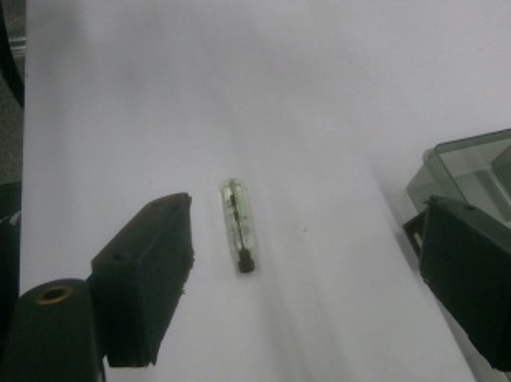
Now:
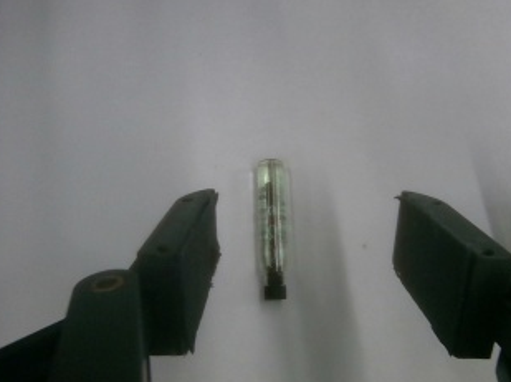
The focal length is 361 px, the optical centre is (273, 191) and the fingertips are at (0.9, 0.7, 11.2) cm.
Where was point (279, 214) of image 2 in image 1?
[242, 215]
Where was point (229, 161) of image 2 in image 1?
[201, 187]
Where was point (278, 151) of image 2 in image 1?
[236, 176]
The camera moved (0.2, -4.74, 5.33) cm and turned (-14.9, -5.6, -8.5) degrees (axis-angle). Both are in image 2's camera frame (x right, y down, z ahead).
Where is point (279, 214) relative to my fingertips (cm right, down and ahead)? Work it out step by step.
In image 1: (242, 215)
Lens distortion: small
Corrected for the turn = (242, 215) rotated by (14.9, 5.6, 8.5) degrees = (281, 118)
Shift in y = 118 − 214 = -96 px
Pixels from centre = 118 − 191 = -73 px
Depth = (focal length × move down − pixels from centre × move ahead) ÷ shift = (361 × (-4.74) − (-73) × 5.33) ÷ (-96) = (-1711.14 − (-389.09)) ÷ (-96) = -1322.05 ÷ (-96) = 13.8 cm
Right of the camera = (x − centre x) × depth ÷ focal length = (279 − 273) × 13.8 ÷ 361 = 0.2 cm
Down from the camera = (y − centre y) × depth ÷ focal length = (214 − 191) × 13.8 ÷ 361 = 0.9 cm
From the fingertips = (right, down, depth) − fingertips = (0.2, 0.9, 13.8) − (0.9, 0.7, 11.2) = (-0.7, 0.2, 2.6) cm
Between the fingers? no
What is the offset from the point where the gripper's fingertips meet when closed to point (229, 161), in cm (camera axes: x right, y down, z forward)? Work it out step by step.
In image 1: (201, 187)
Lens distortion: small
Corrected for the turn = (201, 187) rotated by (14.9, 5.6, 8.5) degrees = (244, 83)
Shift in y = 83 − 161 = -78 px
Pixels from centre = 83 − 191 = -108 px
Depth = (focal length × move down − pixels from centre × move ahead) ÷ shift = (361 × (-4.74) − (-108) × 5.33) ÷ (-78) = (-1711.14 − (-575.64)) ÷ (-78) = -1135.5 ÷ (-78) = 14.6 cm
Right of the camera = (x − centre x) × depth ÷ focal length = (229 − 273) × 14.6 ÷ 361 = -1.8 cm
Down from the camera = (y − centre y) × depth ÷ focal length = (161 − 191) × 14.6 ÷ 361 = -1.2 cm
From the fingertips = (right, down, depth) − fingertips = (-1.8, -1.2, 14.6) − (0.9, 0.7, 11.2) = (-2.7, -1.9, 3.4) cm
Between the fingers? no
